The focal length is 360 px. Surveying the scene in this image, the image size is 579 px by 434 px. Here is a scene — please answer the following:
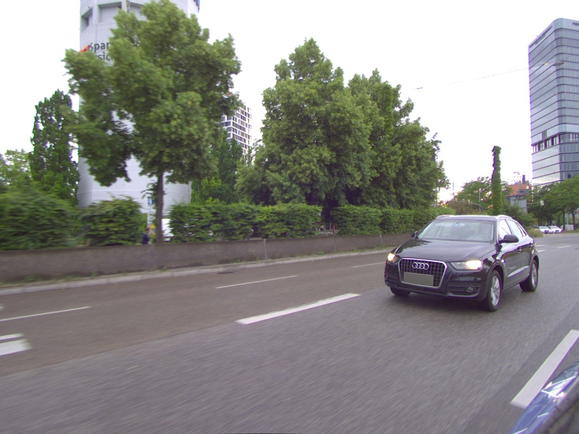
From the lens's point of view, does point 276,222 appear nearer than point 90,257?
No

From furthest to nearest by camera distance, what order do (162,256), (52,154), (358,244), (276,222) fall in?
(52,154) → (358,244) → (276,222) → (162,256)

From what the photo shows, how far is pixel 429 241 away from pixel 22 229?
1023cm

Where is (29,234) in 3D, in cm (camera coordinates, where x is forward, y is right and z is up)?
(955, -727, -47)

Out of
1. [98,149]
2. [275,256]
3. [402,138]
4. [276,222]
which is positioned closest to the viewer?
[98,149]

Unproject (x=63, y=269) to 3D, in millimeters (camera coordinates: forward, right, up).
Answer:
(9632, -6310, -1428)

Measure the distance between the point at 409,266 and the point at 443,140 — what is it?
33411 mm

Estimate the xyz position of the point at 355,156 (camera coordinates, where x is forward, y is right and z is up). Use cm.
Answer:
(2351, 422, 379)

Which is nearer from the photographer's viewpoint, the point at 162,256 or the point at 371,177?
the point at 162,256

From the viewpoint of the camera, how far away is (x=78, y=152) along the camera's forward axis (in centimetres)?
1321

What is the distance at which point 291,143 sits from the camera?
838 inches

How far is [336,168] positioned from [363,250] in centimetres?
500

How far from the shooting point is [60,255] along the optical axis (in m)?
9.63

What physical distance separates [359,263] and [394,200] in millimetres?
14926

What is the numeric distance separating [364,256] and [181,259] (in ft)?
28.6

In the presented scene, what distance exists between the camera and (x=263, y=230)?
16734 millimetres

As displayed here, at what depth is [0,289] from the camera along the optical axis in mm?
8053

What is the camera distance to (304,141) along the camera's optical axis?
20793 millimetres

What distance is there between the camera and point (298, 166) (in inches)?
781

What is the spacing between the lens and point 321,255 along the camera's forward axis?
16895 mm

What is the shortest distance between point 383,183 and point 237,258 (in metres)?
17.2

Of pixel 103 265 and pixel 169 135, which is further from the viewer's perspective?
pixel 169 135

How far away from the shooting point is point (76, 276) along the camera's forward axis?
377 inches
